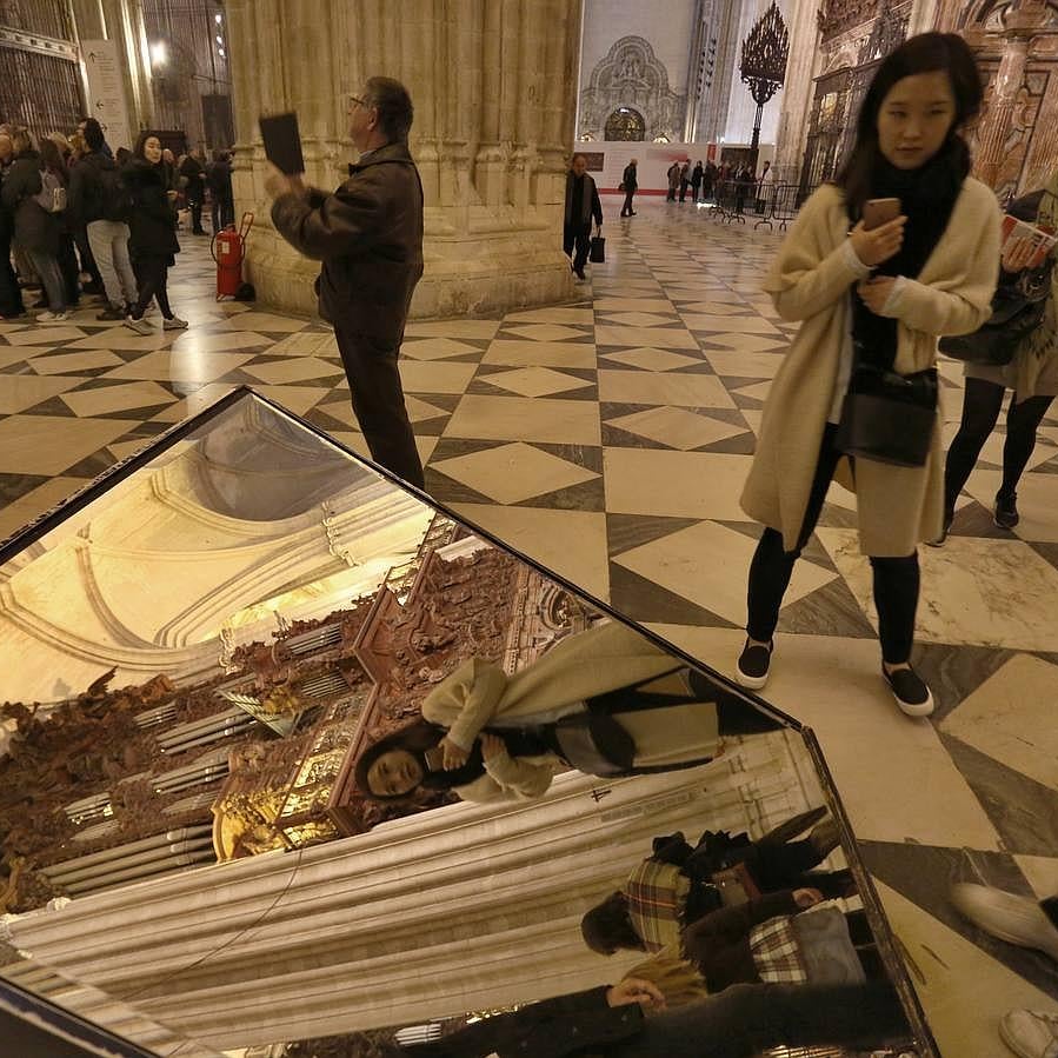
Prompt: what is distance of the spot at pixel column 346, row 860 to the camera
Response: about 109 centimeters

Prompt: how far away is the woman holding phone at column 874, row 339 from the camera in this shot
Response: about 201 centimeters

Prompt: Which one is less deep in the scene, the black scarf at column 918, row 239 or the spot at pixel column 440, row 543?
Response: the spot at pixel column 440, row 543

Prompt: Would the spot at pixel column 754, row 878 be more than 200 centimeters from the camera in this shot? Answer yes or no.
Response: no

Prompt: What's the length of the vector from the black scarf at column 918, row 239 to the woman holding phone at column 874, row 339?
Response: about 23 centimeters

Prompt: How far into the scene is the spot at pixel column 219, row 824, counting from the camera?
Response: about 111 centimeters

